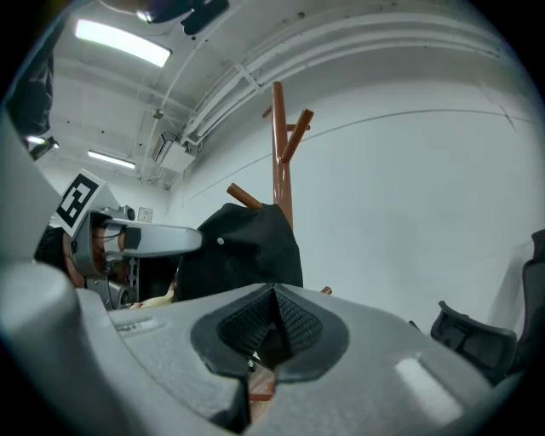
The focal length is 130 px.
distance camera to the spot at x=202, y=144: 84.6 in.
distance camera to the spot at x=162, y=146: 64.6 in.
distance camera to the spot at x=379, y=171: 25.9 in.
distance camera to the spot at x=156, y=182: 118.8 in.
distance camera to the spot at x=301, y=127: 7.0 in.
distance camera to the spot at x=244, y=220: 6.6 in.
